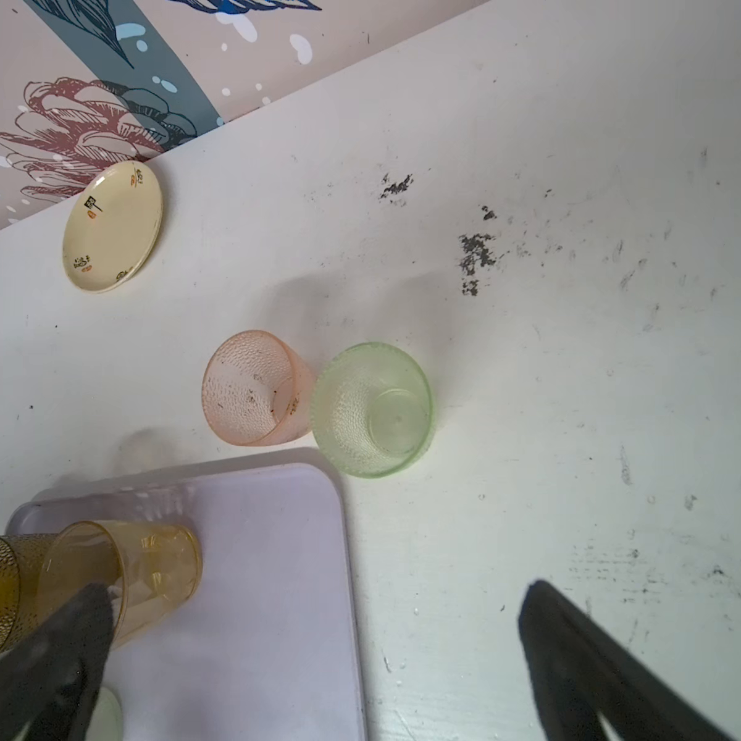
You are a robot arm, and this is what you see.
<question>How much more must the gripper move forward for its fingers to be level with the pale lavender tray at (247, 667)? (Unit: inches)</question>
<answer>Approximately 4.9 in.</answer>
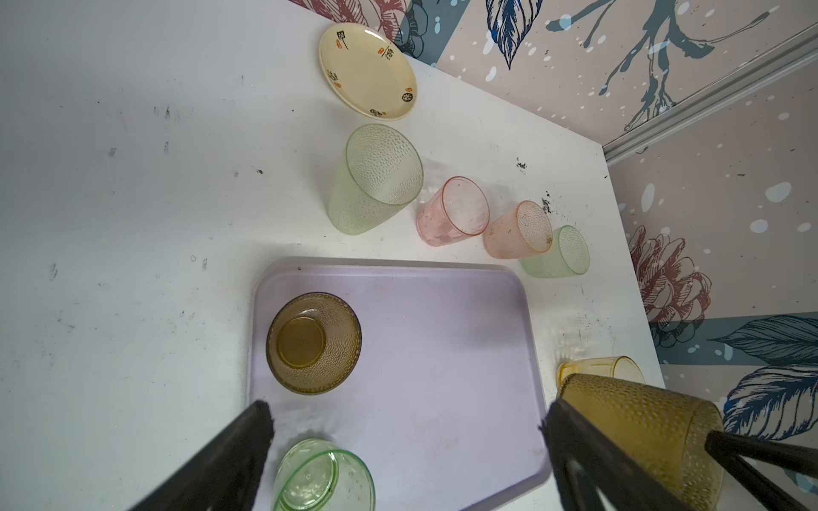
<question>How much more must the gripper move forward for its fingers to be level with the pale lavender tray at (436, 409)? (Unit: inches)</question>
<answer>Approximately 6.5 in.</answer>
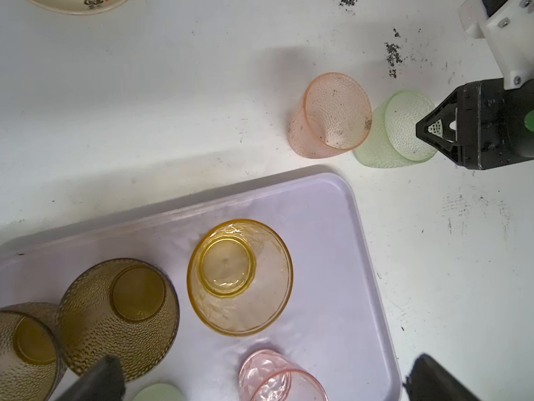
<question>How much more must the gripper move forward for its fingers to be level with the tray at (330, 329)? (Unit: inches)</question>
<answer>Approximately 7.1 in.</answer>
